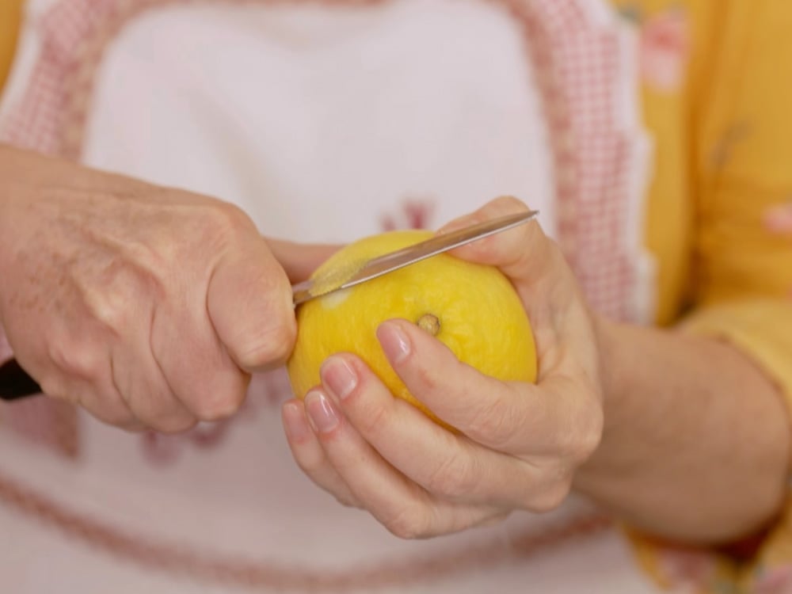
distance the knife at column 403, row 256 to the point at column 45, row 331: 139 millimeters
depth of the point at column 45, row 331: 481 millimeters
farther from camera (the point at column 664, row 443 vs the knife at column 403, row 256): the point at column 664, row 443
